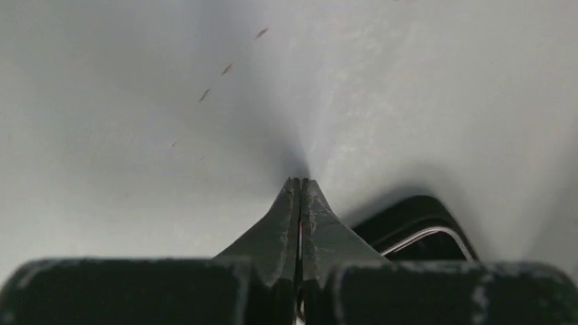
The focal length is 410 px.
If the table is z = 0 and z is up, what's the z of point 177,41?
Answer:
0.0 cm
